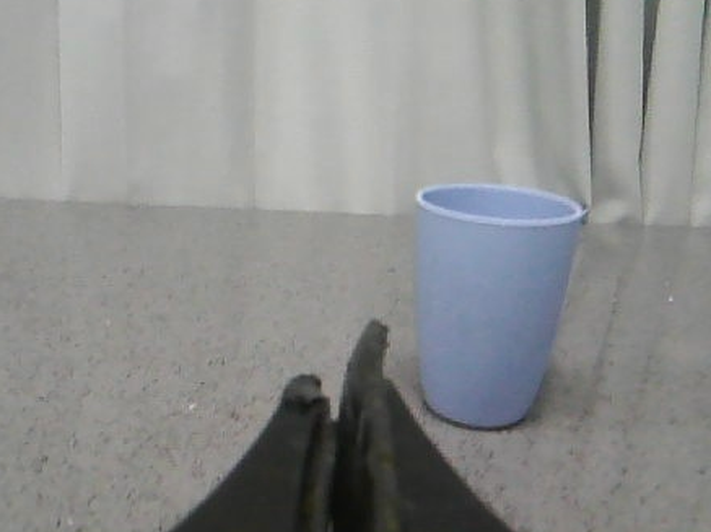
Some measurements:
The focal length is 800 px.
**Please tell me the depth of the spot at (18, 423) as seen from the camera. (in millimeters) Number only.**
369

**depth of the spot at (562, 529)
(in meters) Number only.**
0.32

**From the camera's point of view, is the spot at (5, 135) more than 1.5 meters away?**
no

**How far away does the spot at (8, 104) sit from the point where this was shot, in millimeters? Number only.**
740

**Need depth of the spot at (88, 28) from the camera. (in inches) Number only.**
28

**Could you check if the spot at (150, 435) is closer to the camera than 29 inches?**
yes

